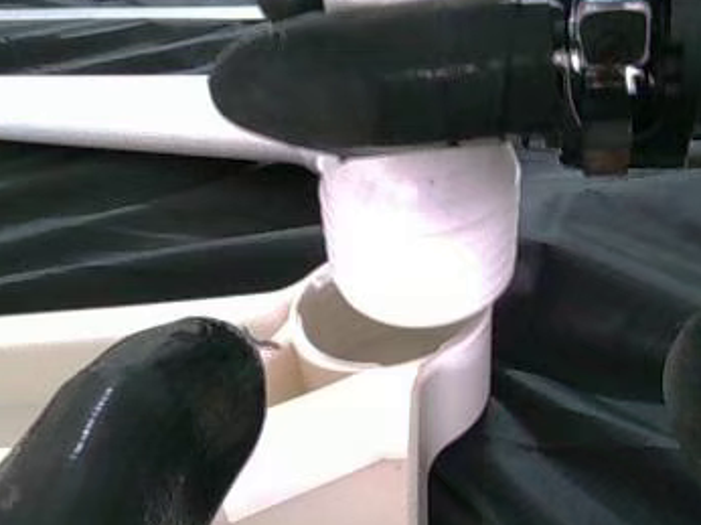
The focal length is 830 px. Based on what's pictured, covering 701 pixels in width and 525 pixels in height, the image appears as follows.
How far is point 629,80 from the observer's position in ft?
0.438

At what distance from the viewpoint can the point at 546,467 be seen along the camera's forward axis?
242 mm

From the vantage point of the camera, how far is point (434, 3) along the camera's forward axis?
14.4 cm

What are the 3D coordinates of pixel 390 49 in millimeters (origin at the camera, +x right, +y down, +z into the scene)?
(7, -36, 141)

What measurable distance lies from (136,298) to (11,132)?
177mm

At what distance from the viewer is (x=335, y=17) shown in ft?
0.481

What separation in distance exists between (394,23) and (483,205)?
0.199 feet

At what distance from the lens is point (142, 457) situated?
0.069m

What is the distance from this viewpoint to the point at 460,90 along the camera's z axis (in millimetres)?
140

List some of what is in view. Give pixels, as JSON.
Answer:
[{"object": "round corner socket", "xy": [375, 347]}]

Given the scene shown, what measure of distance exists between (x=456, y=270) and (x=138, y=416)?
0.464 ft

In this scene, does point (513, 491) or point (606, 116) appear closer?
point (606, 116)

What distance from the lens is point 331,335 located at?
0.824 feet

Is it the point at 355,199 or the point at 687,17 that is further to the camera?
the point at 355,199

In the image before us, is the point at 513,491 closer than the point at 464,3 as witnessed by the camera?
No

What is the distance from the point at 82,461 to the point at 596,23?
0.101 m

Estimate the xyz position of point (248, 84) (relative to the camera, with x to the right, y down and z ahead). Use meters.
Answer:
(-0.018, -0.032, 0.153)

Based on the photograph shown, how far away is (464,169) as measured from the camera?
17.6 cm
